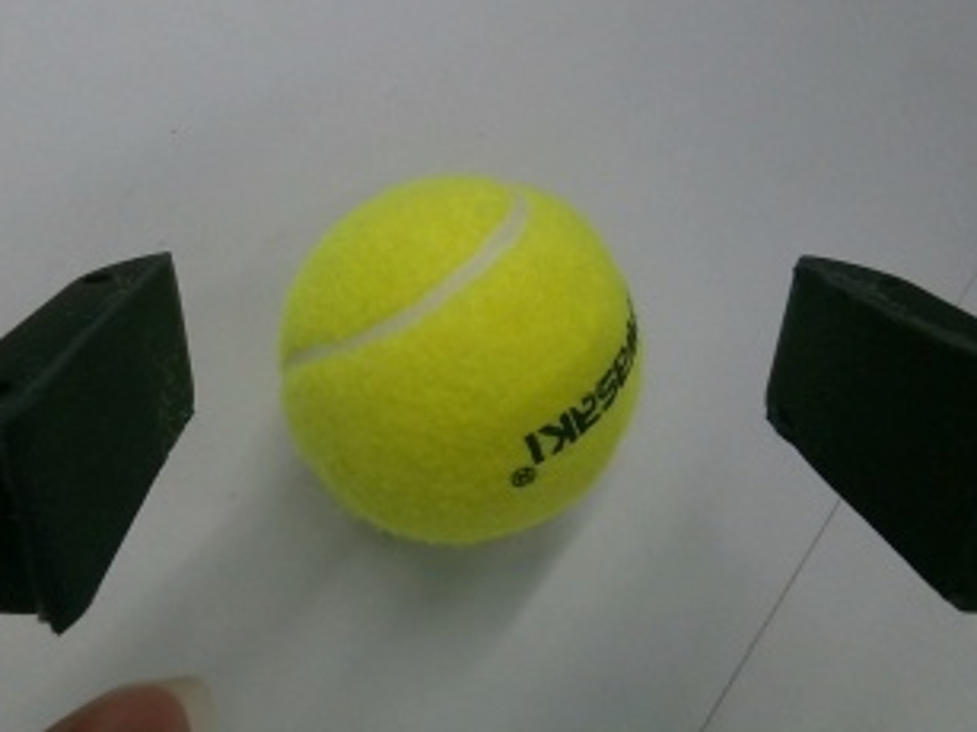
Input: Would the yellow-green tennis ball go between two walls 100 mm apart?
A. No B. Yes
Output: B. Yes
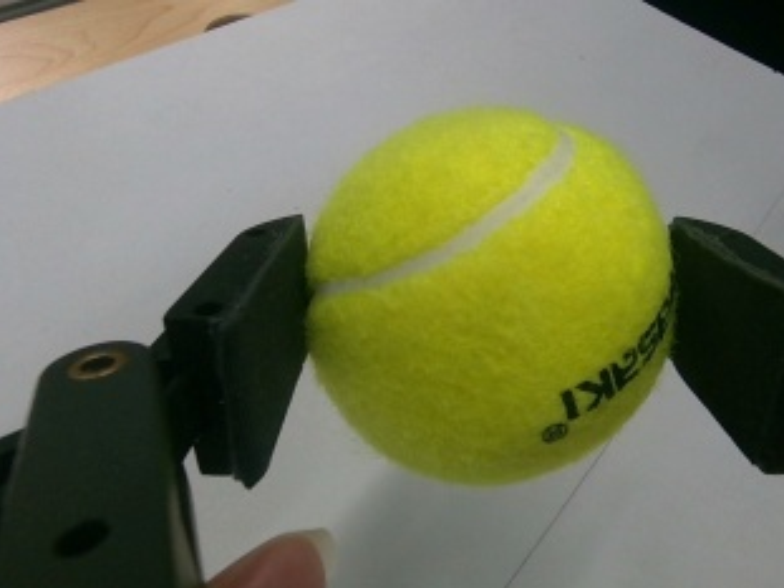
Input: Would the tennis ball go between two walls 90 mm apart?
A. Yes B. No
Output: A. Yes
